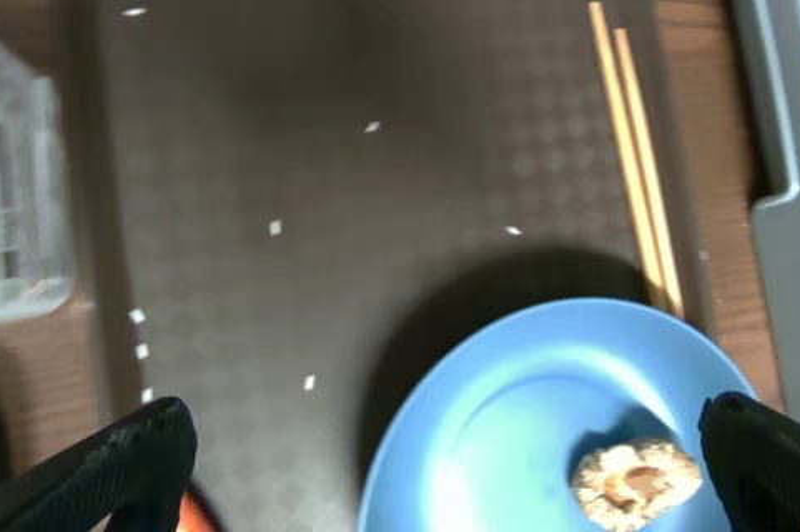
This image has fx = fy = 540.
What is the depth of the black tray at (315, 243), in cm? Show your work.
Actual span ≈ 30.4 cm
Opposite edges: (83, 248), (681, 176)
Span in pixels = sqrt((681 - 83)^2 + (248 - 176)^2) = 602 px
Depth = focal length * actual span / span in pixels = 540 * 30.4 / 602 = 27.3 cm
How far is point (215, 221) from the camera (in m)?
0.254
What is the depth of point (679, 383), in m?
0.271
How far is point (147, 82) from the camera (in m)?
0.252
